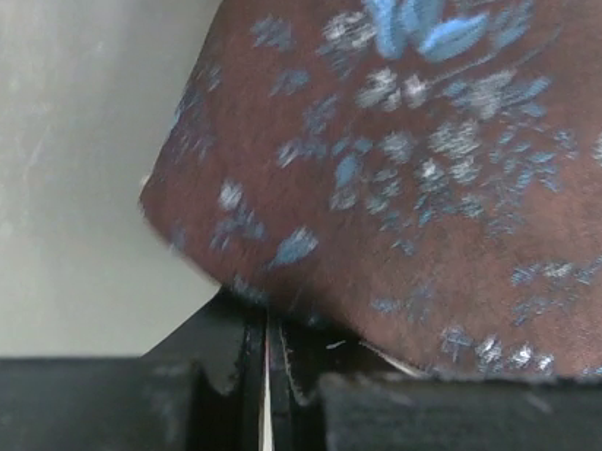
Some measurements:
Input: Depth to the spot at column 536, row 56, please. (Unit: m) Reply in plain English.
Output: The distance from the camera to the spot at column 536, row 56 is 0.09 meters.
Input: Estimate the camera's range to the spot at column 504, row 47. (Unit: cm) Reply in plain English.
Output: The z-distance from the camera to the spot at column 504, row 47 is 9 centimeters.
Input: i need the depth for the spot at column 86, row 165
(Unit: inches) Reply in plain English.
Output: Looking through the camera, the spot at column 86, row 165 is about 5 inches away.
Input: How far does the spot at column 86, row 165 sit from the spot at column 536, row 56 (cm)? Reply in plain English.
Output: The distance of the spot at column 536, row 56 from the spot at column 86, row 165 is about 10 centimeters.
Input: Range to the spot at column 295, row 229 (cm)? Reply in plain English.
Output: The spot at column 295, row 229 lies at roughly 10 centimeters from the camera.
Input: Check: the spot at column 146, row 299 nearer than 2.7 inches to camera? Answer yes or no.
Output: No.
